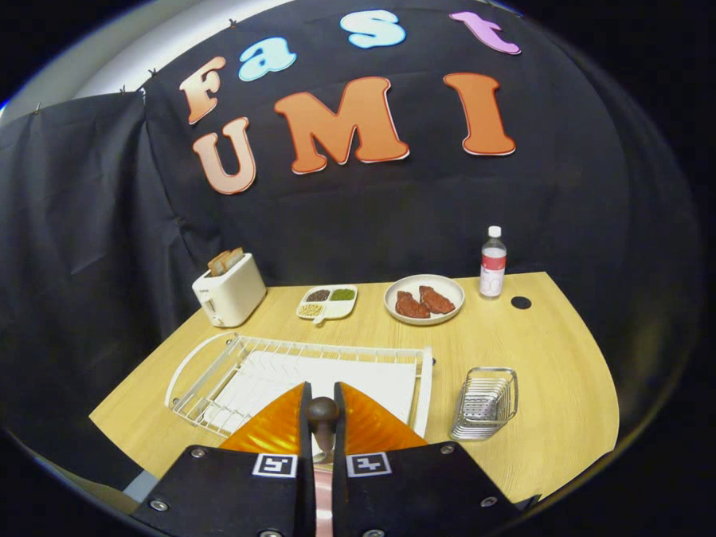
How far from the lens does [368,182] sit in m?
0.677

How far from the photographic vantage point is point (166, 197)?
0.838 metres

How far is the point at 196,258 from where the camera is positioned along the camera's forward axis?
96.1 centimetres

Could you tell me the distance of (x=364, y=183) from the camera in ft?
2.240

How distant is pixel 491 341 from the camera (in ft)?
1.430

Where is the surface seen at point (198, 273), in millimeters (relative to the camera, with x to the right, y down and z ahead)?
(-685, 21, 980)

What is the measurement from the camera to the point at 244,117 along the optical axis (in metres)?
0.640

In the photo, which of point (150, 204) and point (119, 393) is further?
point (150, 204)

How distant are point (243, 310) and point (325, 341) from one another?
262 millimetres

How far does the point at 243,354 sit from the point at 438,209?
630mm

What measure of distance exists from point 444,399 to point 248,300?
0.558m

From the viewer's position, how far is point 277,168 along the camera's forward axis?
714 mm

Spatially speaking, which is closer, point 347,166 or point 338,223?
point 347,166

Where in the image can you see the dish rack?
(217, 371)

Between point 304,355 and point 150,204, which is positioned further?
point 150,204

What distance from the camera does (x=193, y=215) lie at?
880 mm

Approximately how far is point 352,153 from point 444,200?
284mm

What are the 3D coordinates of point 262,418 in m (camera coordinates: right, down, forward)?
(-0.039, 0.075, 0.090)
